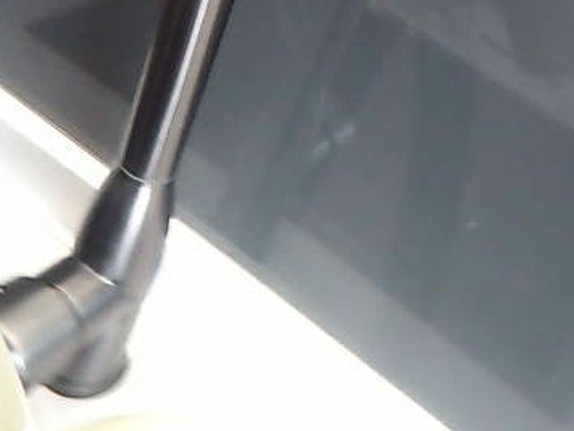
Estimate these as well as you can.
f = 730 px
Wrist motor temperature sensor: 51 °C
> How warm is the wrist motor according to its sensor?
51 °C
> How far off is point (297, 179) from whoever took this picture? Answer in a sentence.
In camera coordinates, point (297, 179) has a depth of 0.366m.
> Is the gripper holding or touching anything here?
Nothing that I can see
> Work out how far point (297, 179) is from the pipe @ (171, 102). Answer in a sentence.
The real-world distance between point (297, 179) and the pipe @ (171, 102) is approximately 0.101m.
> Depth to the pipe @ (171, 102), please. Answer in a sentence.
The pipe @ (171, 102) lies at roughly 0.281m from the camera.
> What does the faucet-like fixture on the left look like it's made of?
It looks like shiny silver-grey metal, perhaps brushed steel or chrome.
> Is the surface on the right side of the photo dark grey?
Yes, it is
